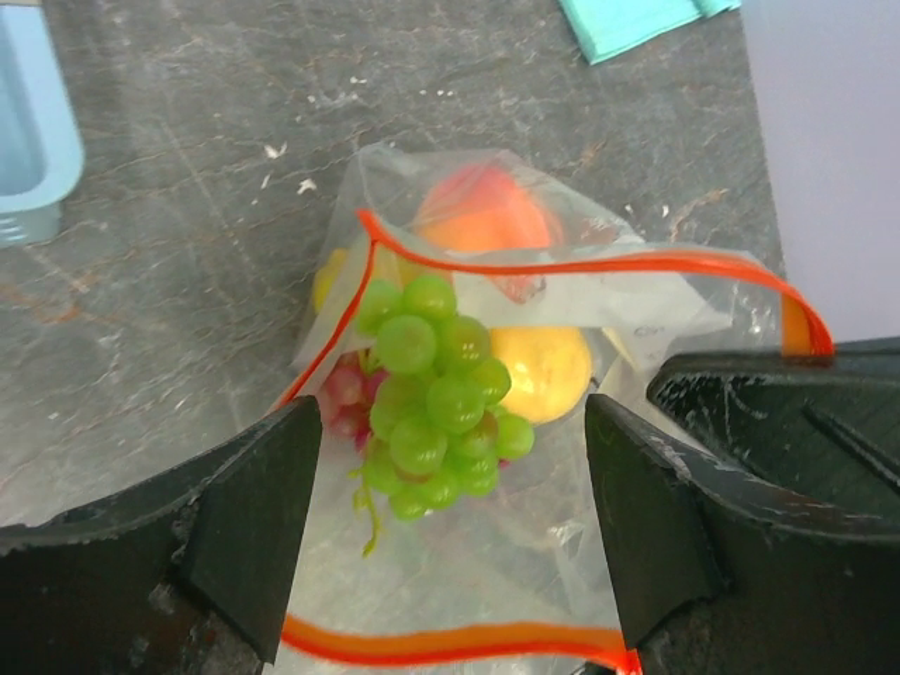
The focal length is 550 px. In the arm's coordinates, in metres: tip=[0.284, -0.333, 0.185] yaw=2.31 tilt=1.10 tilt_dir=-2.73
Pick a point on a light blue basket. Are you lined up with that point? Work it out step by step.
Light blue basket: at (42, 153)
Going straight down, the gripper lands at: (284, 408)
Error right in the image ≈ -0.103 m
Error up in the image ≈ 0.083 m
Image right, in the arm's axes = (cos(yaw), sin(yaw)) = (cos(2.31), sin(2.31)) = (-0.674, 0.739)
Image up, in the arm's axes = (-sin(yaw), cos(yaw)) = (-0.739, -0.674)
Move = error right · image right + error up · image up = -0.103 · (-0.674, 0.739) + 0.083 · (-0.739, -0.674) = (0.008, -0.132) m
Target = tip + move = (0.284, -0.333) + (0.008, -0.132) = (0.292, -0.465) m
Length of the move = √(0.008² + (-0.132)²) = 0.132 m
Lined up (within 0.02 m)? 0.132 ≥ 0.02, so no
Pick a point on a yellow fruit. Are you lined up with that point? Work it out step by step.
Yellow fruit: at (549, 359)
Going straight down, the gripper lands at: (284, 408)
Error right in the image ≈ 0.119 m
Error up in the image ≈ 0.025 m
Image right, in the arm's axes = (cos(yaw), sin(yaw)) = (cos(2.31), sin(2.31)) = (-0.674, 0.739)
Image up, in the arm's axes = (-sin(yaw), cos(yaw)) = (-0.739, -0.674)
Move = error right · image right + error up · image up = 0.119 · (-0.674, 0.739) + 0.025 · (-0.739, -0.674) = (-0.099, 0.071) m
Target = tip + move = (0.284, -0.333) + (-0.099, 0.071) = (0.185, -0.262) m
Length of the move = √((-0.099)² + 0.071²) = 0.122 m
Lined up (within 0.02 m)? 0.122 ≥ 0.02, so no
